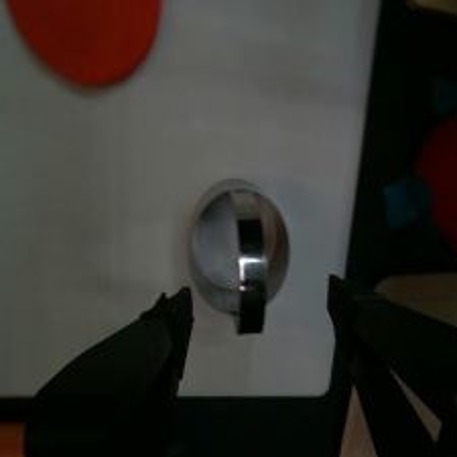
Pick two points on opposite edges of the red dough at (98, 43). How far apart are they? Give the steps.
True span ≈ 6.8 cm
Edges: (27, 43), (151, 43)
Span in the image = 151 - 27 = 124 px
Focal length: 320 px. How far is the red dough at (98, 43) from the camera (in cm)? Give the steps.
Distance from the camera = focal length · true span / span in the image = 320 · 6.8 / 124 = 17.5 cm
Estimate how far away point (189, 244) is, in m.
0.21
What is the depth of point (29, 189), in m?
0.19
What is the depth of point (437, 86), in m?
0.22
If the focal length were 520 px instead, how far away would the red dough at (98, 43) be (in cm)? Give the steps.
Distance from the camera = focal length · true span / span in the image = 520 · 6.8 / 124 = 28.5 cm
